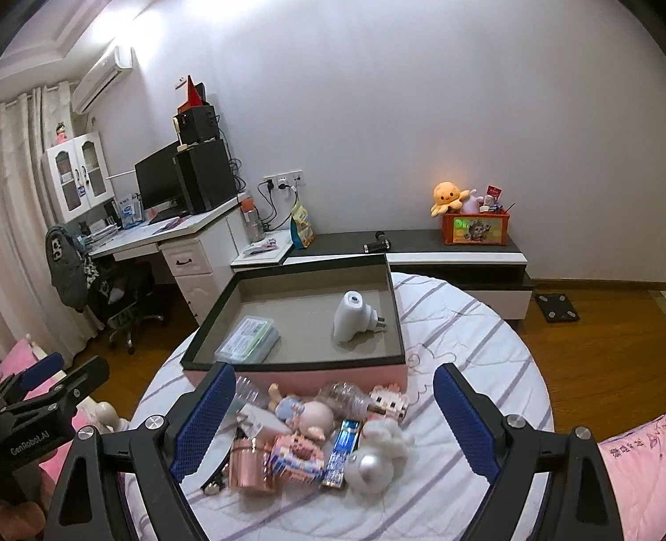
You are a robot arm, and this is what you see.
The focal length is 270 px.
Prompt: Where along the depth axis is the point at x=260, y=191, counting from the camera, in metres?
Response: 1.540 m

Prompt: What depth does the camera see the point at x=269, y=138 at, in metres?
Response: 1.375 m

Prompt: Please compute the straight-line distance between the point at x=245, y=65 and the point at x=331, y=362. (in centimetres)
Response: 162.3 cm

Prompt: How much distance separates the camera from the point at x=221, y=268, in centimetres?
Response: 131.6 cm

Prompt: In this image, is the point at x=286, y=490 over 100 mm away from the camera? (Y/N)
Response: Y

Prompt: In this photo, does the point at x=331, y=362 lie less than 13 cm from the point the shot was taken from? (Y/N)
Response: N

